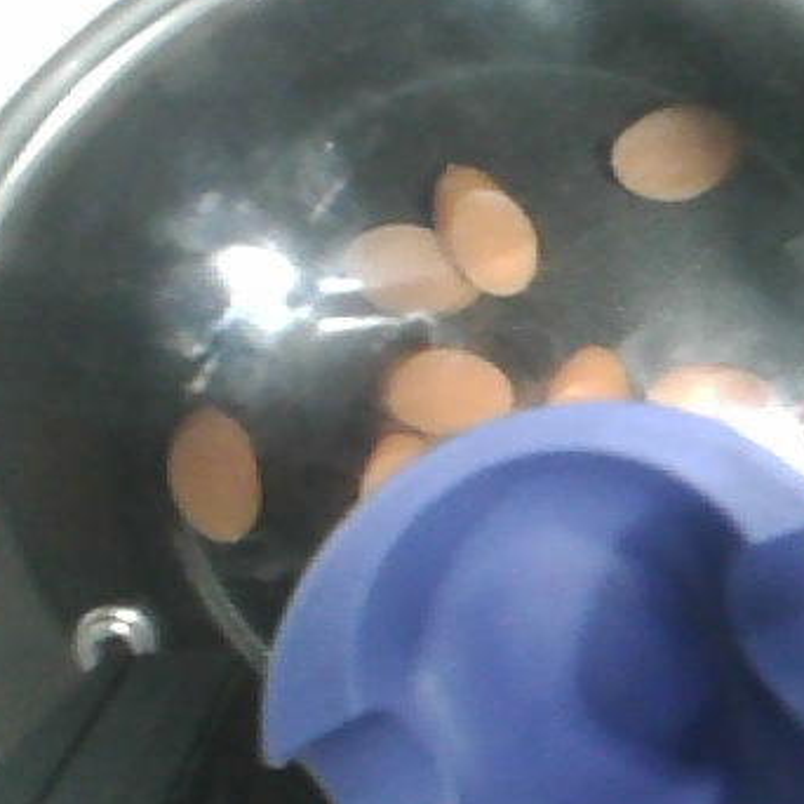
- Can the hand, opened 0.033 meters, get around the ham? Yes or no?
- Yes.
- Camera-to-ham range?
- 0.226 meters.
